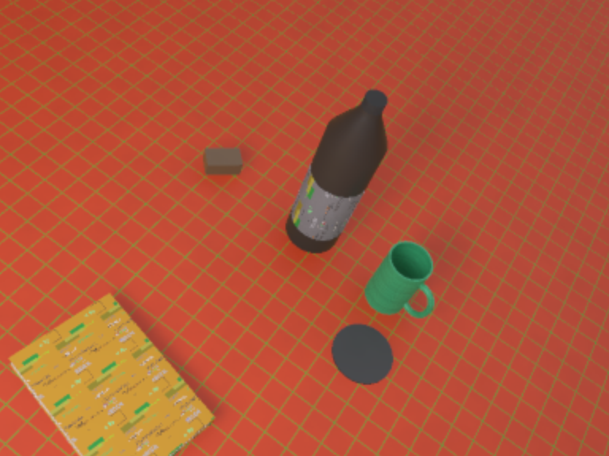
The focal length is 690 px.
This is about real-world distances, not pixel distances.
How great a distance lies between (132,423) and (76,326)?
0.150 m

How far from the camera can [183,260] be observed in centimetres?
103.0

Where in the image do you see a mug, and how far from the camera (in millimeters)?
[397,288], 1006 millimeters

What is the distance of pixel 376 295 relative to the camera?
1046 mm

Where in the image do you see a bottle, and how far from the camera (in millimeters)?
(338, 174), 935 millimeters

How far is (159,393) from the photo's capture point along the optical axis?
0.887 metres

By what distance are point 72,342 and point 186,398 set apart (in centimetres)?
16.6

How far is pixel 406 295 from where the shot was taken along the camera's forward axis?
1.019 metres

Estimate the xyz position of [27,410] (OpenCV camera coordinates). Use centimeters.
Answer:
(-34.7, 23.0, 85.8)

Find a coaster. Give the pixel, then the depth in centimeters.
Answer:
(362, 353), 101.8 centimeters

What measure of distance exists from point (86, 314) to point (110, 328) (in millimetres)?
38

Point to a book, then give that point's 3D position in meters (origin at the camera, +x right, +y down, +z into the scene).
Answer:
(111, 395), at (-0.244, 0.212, 0.871)

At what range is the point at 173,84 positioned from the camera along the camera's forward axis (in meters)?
1.216

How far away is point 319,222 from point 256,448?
0.332 metres

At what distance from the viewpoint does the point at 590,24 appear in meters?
1.649

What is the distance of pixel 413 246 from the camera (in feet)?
3.359

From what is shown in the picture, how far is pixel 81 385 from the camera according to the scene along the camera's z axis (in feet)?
2.845

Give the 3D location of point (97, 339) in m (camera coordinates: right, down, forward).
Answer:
(-0.273, 0.147, 0.904)
